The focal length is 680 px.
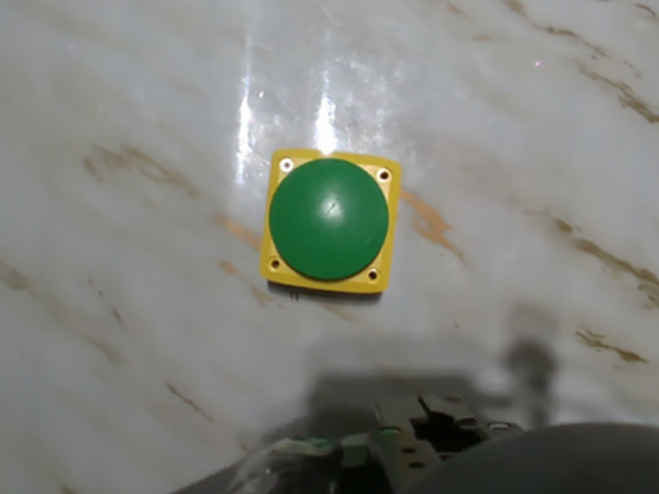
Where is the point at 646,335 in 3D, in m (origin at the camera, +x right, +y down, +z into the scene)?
(0.195, 0.055, 0.432)

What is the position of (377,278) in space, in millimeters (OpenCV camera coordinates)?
(26, 16, 363)

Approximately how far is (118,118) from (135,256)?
8.7cm

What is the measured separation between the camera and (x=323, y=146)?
42.9 cm

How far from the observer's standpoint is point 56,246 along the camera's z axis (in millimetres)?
427

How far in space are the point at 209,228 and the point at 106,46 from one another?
0.130 meters

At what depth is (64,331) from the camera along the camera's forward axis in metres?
0.427

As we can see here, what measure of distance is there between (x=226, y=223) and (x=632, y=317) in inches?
10.15

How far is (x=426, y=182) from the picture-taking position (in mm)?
430

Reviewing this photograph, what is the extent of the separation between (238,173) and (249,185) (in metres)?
0.010

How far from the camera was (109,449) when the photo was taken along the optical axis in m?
0.427

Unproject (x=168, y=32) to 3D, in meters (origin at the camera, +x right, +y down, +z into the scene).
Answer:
(-0.100, -0.133, 0.427)

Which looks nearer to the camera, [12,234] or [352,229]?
[352,229]

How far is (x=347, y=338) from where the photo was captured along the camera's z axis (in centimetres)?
43.0

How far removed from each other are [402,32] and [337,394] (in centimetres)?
22.9

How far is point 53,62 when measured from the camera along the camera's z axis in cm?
42.6

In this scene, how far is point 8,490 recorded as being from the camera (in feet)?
1.397

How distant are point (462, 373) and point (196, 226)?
19.1 centimetres

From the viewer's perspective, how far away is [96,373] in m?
0.427

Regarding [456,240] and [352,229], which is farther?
[456,240]
